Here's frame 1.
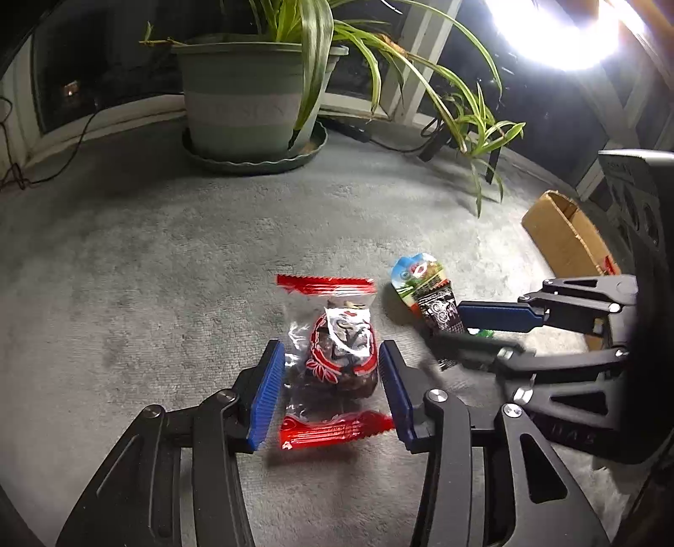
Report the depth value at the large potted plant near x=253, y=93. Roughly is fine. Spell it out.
Fourteen centimetres.
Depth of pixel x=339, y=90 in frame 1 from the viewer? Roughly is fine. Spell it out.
Thirty-three centimetres.
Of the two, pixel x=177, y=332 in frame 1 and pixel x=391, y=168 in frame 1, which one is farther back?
Pixel x=391, y=168 in frame 1.
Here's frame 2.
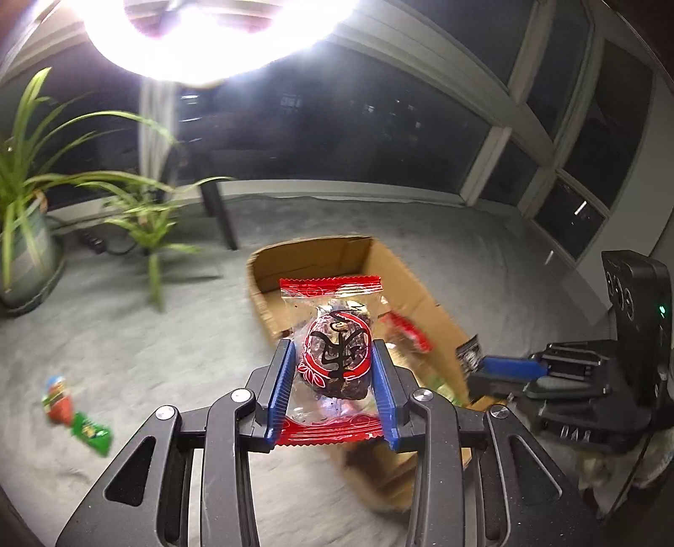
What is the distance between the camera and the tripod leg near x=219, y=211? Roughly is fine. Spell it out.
Twenty-nine centimetres.
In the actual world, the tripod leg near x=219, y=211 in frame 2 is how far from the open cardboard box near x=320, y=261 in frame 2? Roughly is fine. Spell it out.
Fourteen centimetres.
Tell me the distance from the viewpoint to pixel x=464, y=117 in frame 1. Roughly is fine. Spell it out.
Twenty-one centimetres.
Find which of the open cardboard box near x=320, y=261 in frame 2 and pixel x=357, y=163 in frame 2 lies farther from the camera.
Pixel x=357, y=163 in frame 2.
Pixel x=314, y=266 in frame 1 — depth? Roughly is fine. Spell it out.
Seventeen centimetres.
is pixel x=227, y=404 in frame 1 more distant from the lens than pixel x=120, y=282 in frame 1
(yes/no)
No.
